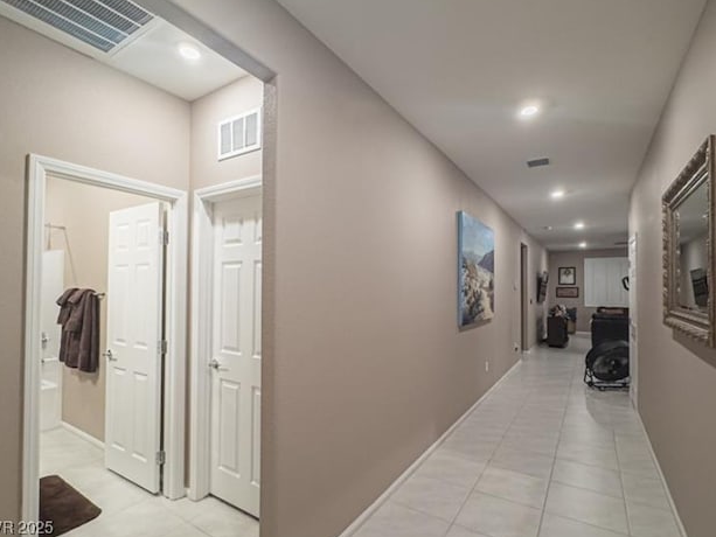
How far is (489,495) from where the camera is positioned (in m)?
2.60

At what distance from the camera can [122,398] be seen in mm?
2928

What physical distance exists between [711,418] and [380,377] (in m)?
1.60

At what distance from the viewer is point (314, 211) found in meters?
1.94

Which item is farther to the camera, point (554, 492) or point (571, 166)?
point (571, 166)

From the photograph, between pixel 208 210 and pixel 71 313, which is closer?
pixel 208 210

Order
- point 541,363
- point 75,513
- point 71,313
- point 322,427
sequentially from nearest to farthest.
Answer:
point 322,427
point 75,513
point 71,313
point 541,363

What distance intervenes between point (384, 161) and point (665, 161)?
1.93 m

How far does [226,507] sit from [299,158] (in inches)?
89.7

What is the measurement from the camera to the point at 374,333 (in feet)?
8.00

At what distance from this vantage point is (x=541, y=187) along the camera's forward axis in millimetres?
4819

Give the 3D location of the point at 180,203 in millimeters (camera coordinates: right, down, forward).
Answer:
(-1221, -446, 2654)

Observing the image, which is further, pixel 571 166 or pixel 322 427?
pixel 571 166

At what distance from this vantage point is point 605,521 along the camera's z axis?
7.67 ft

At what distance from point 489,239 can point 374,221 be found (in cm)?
294

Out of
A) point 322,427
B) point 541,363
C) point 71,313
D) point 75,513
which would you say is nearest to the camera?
point 322,427

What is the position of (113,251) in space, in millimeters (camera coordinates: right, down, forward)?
(-1948, -135, 3075)

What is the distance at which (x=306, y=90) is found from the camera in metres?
1.90

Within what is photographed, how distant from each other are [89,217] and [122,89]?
1.79 metres

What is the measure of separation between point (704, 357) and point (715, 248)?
0.55 meters

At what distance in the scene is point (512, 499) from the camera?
8.40 ft

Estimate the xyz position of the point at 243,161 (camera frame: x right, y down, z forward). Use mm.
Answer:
(-722, -674, 2440)

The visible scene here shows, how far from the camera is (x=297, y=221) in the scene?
183 cm
